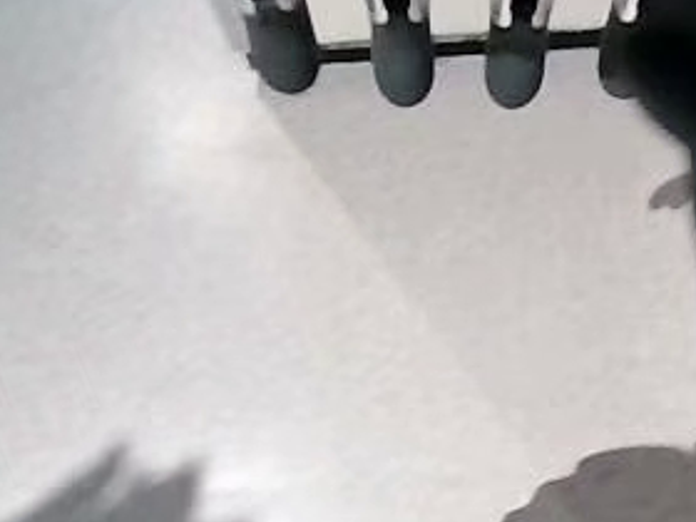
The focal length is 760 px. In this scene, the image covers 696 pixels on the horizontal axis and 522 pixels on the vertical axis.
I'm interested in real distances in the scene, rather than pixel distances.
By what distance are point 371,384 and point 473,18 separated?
321 mm

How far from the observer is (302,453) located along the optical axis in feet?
1.87

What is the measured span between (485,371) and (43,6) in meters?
0.54

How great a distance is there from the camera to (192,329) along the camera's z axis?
0.63 meters

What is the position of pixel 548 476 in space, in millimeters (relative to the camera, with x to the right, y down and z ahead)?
(147, 158, 532)

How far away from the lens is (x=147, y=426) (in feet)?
1.96

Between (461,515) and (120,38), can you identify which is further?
(120,38)

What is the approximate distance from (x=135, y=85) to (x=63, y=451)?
0.33m

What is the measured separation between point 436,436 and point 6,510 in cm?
31.6

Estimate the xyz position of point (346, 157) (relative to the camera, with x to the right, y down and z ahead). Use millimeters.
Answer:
(2, -87, 676)

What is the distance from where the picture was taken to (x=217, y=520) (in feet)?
1.82

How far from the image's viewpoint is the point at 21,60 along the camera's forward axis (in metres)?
0.76

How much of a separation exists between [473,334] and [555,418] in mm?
93

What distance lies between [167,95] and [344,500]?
394 millimetres

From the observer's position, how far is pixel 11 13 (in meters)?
0.79

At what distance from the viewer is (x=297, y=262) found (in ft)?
2.10

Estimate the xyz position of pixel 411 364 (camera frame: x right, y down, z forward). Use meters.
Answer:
(0.050, 0.081, 0.587)

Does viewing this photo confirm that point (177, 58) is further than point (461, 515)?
Yes

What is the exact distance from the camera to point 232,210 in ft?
2.19

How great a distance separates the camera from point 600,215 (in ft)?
2.02
